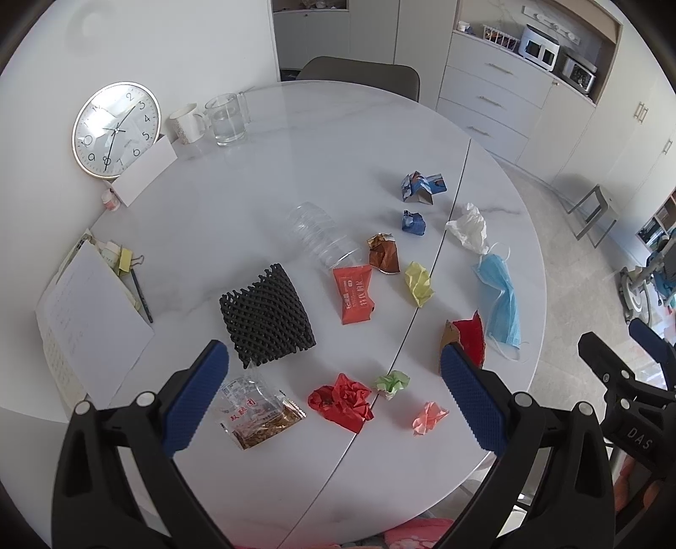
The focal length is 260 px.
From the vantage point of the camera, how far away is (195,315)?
1.180ft

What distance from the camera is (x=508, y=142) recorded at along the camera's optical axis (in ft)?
4.997

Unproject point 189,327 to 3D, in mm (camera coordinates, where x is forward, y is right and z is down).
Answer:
(350, -221, 80)

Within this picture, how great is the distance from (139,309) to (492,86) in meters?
2.228

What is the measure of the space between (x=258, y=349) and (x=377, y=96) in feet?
2.618

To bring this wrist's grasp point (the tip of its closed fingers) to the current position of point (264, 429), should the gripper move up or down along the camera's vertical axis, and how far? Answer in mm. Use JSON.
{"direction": "down", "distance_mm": 146}

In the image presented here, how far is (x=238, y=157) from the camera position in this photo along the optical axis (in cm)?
53.2

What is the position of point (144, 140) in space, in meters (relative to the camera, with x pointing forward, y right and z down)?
(0.467, -0.483, -0.345)

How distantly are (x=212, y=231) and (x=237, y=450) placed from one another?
363 mm

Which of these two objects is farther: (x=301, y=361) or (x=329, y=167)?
(x=329, y=167)

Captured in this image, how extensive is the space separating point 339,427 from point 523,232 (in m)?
0.501

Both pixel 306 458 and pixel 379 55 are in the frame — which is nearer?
pixel 306 458

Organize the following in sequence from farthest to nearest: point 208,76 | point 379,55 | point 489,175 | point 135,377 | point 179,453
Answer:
point 379,55
point 208,76
point 489,175
point 135,377
point 179,453

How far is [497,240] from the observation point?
0.421 metres

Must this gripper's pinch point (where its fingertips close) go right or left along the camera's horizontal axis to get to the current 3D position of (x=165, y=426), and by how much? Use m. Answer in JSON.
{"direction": "left", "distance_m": 0.052}

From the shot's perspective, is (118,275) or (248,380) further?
(118,275)

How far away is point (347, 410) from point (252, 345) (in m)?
0.144

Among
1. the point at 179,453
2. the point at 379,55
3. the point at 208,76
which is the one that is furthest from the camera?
the point at 379,55

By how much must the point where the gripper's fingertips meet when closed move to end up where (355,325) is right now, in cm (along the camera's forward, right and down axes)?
(22.3, 3.0, 3.3)

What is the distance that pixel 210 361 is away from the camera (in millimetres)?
94

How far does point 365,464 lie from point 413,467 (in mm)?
65

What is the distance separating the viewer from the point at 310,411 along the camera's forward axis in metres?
0.301

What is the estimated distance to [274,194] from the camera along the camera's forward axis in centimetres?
46.9

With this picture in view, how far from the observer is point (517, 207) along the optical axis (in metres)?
0.466

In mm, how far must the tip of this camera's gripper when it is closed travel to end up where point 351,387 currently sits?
193

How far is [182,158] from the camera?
1.811 ft

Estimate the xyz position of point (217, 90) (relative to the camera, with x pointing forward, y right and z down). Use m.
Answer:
(0.646, -0.391, -0.623)
